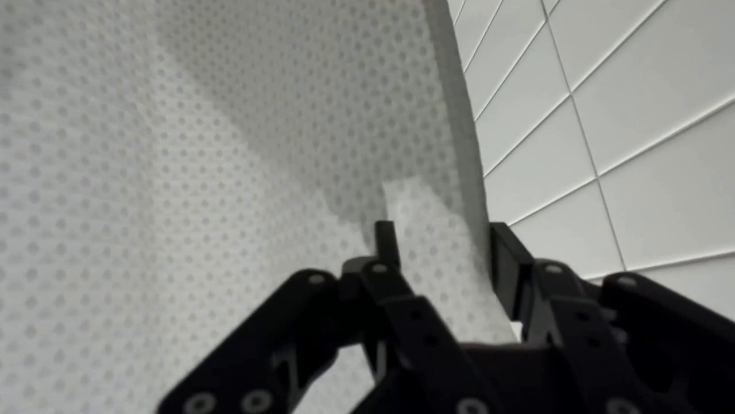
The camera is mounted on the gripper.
Prompt: please estimate depth for the curtain at [202, 202]
Response: It's 211 mm away.

Prompt: How far does the camera sit from the surface at [115, 43]?
Response: 208 mm from the camera.

Prompt: Checking: how far is the surface at [289, 204] from my camera right now?
Response: Roughly 201 mm.

